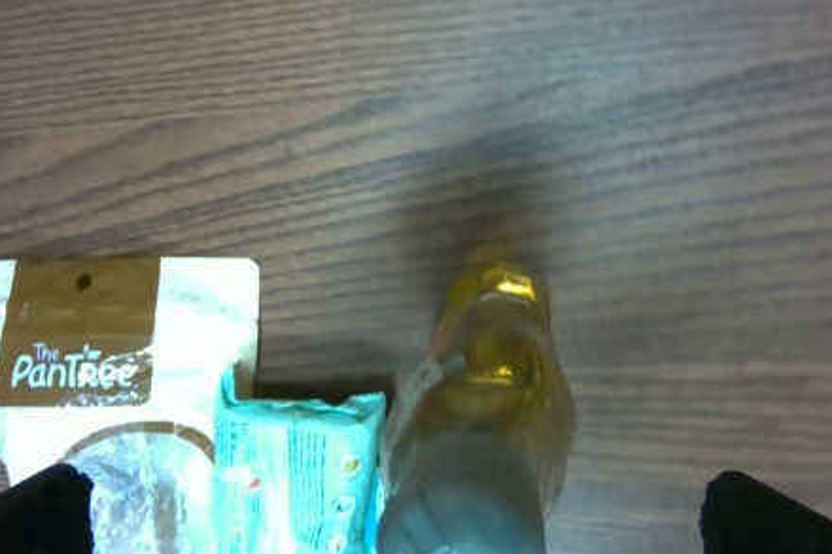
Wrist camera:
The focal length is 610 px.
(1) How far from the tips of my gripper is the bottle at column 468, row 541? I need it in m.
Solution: Approximately 0.018 meters
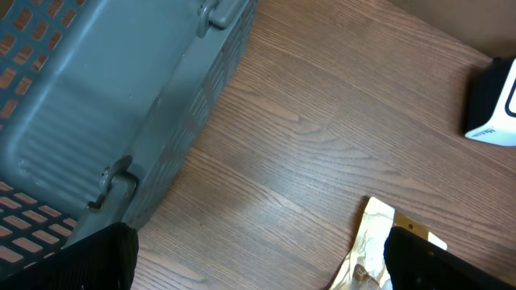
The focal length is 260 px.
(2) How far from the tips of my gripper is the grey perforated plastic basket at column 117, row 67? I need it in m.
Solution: Approximately 0.406 meters
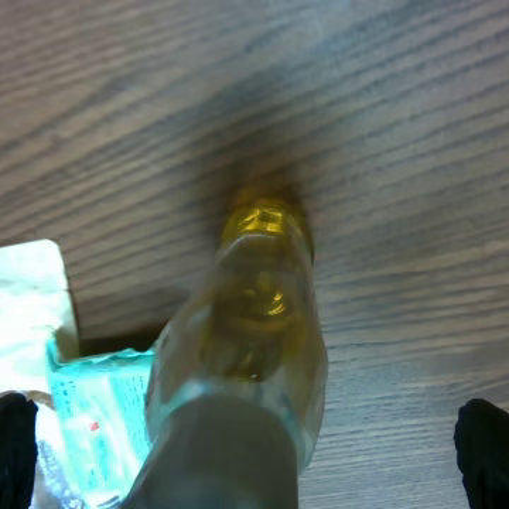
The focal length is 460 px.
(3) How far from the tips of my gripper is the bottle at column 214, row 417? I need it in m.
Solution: Approximately 0.013 meters
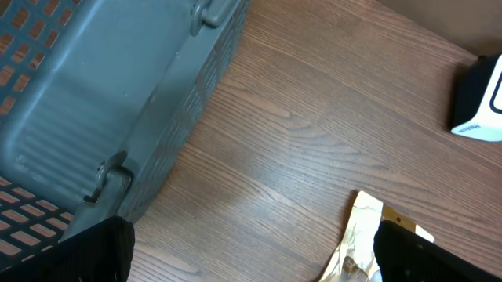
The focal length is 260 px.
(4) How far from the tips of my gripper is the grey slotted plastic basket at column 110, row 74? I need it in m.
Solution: Approximately 0.401 meters
